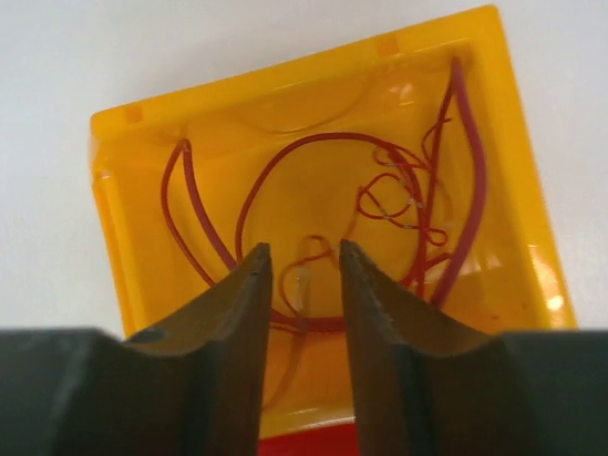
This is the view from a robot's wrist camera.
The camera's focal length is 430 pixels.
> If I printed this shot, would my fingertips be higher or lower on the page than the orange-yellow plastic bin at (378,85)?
lower
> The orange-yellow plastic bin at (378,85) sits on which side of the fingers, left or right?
right
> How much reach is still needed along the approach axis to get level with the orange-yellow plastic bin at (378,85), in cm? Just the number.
4.9
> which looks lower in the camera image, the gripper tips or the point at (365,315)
the point at (365,315)
